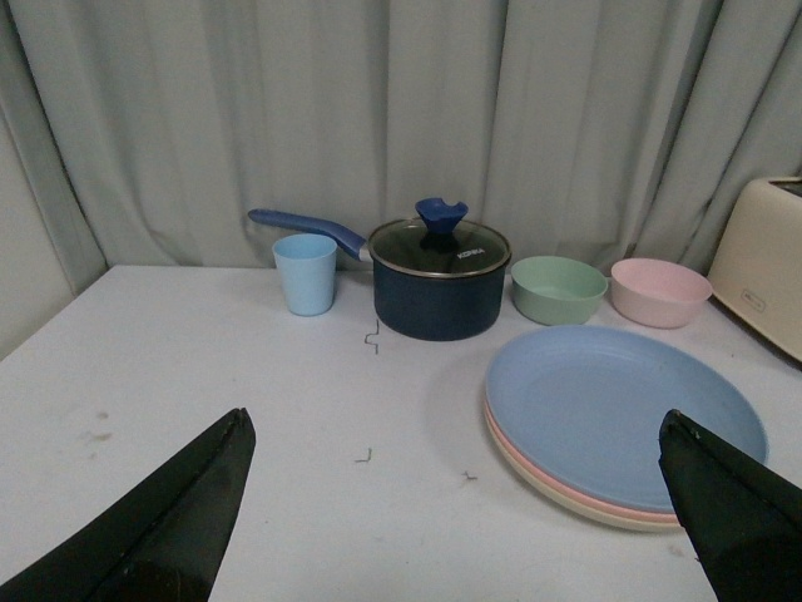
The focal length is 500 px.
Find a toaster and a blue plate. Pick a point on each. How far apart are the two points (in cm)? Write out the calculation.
Toaster: pixel (756, 270), depth ≈ 59.6 cm
Blue plate: pixel (580, 395), depth ≈ 48.5 cm
Gap in the image plane ≈ 28.4 cm
Depth gap = 59.6 - 48.5 = 11.1 cm
Total distance = √(gap in the image plane² + depth gap²) = √(28.4² + 11.1²) = 30.5 cm
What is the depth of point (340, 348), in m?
0.565
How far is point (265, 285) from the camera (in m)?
0.695
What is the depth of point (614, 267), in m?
0.665
